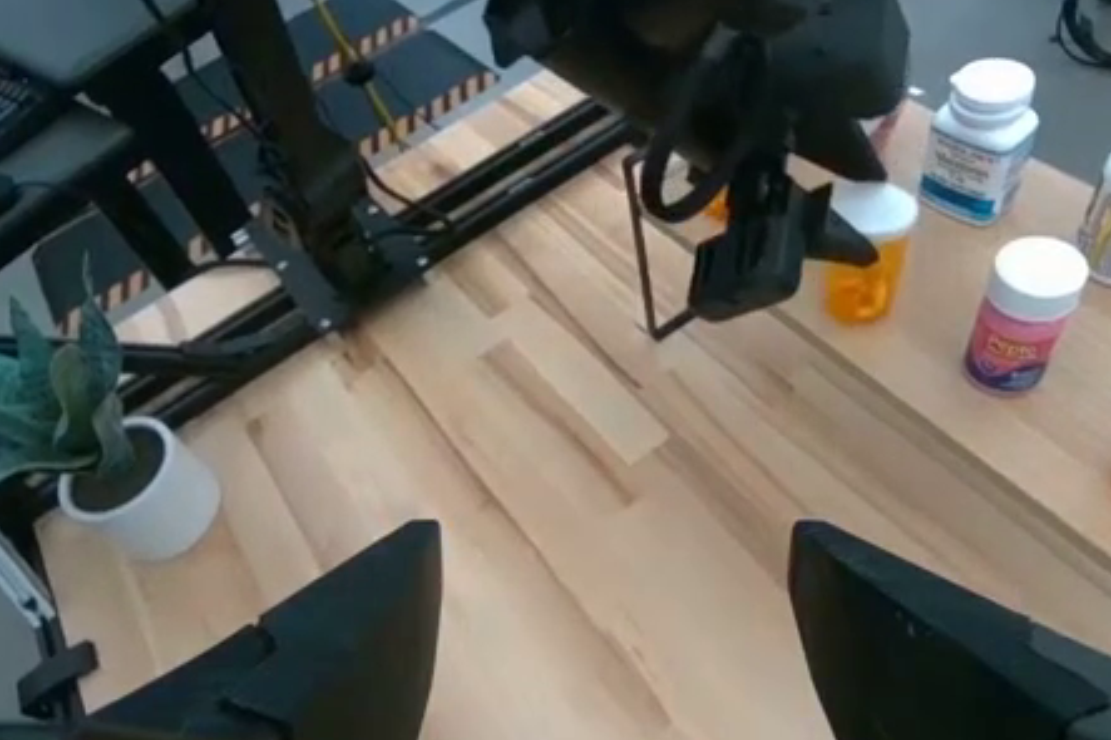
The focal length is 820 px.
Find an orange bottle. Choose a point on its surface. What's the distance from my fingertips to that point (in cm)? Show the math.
Where the fingertips would meet: at (624, 550), depth ≈ 10.9 cm
Orange bottle: at (874, 206), depth ≈ 42.6 cm
Forward = object depth − fingertip depth = 42.6 − 10.9 = 31.7 cm
Right of the fingertips ≈ 16.2 cm
Down from the fingertips ≈ -12.6 cm
Straight-line distance = √(forward² + right² + down²) = √(31.7² + 16.2² + (-12.6)²) = 37.8 cm
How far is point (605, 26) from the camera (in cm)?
31.2
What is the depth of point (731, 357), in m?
0.66
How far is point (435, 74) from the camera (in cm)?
252.9
